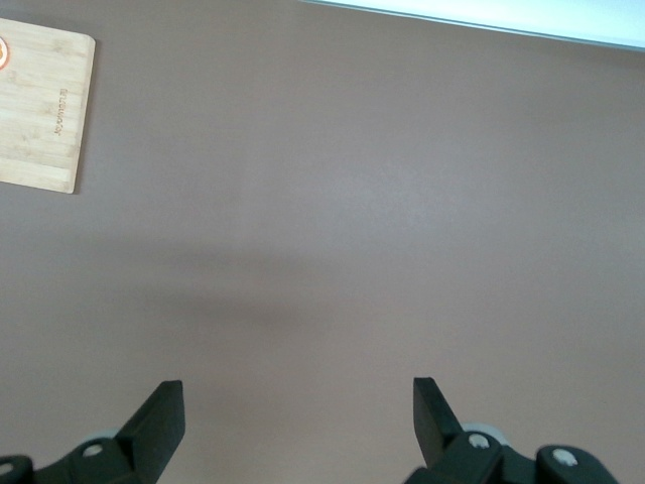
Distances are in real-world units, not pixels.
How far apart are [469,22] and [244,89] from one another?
358mm

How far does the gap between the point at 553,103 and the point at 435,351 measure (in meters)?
0.43

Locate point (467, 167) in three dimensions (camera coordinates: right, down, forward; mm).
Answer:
(220, -117, 602)

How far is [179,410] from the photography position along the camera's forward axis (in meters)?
0.15

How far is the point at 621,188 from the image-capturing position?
1.975 feet

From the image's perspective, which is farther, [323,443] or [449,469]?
[323,443]

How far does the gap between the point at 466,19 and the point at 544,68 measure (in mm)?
142

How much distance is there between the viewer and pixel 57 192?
60.4 centimetres

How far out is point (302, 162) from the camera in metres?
0.60

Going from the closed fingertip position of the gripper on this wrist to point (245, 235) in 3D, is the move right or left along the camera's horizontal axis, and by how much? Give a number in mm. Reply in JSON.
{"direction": "left", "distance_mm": 113}

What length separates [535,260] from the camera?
0.61 meters

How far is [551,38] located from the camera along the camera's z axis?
1.942 ft

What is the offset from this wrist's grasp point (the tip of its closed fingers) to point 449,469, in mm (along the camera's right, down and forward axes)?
(41, -5, -71)

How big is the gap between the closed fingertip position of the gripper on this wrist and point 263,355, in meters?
0.48

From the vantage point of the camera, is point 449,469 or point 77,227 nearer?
point 449,469

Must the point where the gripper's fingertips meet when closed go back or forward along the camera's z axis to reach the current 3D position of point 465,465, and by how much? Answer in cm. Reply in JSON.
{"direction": "back", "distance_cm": 6.9}

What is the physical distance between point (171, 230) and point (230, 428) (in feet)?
1.08

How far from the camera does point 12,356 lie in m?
0.62

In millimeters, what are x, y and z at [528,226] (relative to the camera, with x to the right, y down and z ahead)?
(318, -27, 606)

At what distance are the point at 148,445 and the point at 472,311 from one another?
1.880 ft

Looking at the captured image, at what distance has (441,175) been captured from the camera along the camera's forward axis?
60.3cm

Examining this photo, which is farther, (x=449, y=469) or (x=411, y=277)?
(x=411, y=277)

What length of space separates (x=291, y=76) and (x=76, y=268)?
0.45m

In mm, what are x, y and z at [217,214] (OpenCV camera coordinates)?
(-168, -46, 607)

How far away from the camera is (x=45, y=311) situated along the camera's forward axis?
0.62 meters
